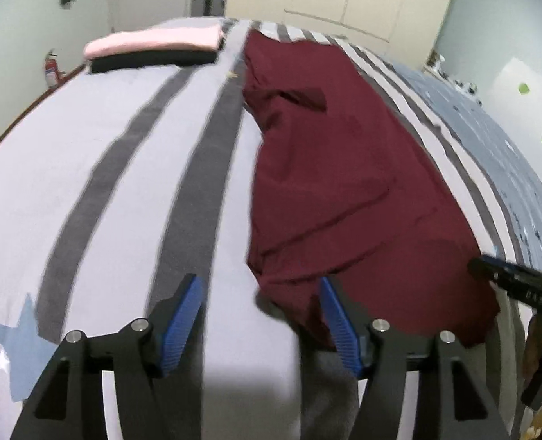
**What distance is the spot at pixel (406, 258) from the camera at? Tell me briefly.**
Maybe 177 mm.

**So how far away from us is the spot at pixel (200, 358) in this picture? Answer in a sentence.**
I'd say 119 mm.

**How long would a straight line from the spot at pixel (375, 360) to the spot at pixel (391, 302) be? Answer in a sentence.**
The distance is about 107 mm.

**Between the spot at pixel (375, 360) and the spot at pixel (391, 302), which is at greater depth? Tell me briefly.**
The spot at pixel (391, 302), I'd say.

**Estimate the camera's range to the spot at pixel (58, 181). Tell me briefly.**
Around 167 mm.

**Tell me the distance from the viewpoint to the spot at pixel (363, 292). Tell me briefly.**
157 mm or so.

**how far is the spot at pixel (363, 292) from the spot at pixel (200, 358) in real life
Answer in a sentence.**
I get 117 mm.

